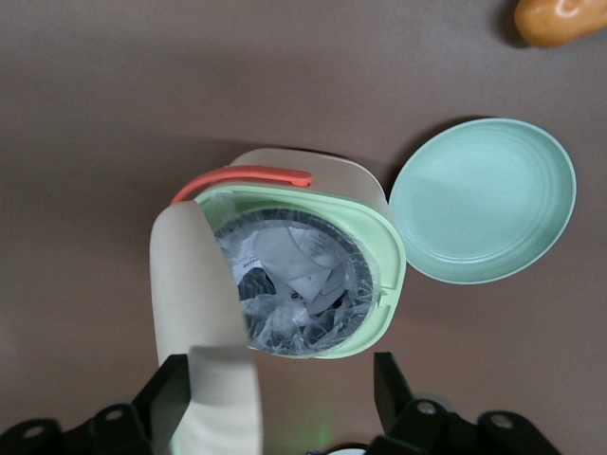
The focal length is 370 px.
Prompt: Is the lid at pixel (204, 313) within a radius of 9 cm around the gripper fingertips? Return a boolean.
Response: true

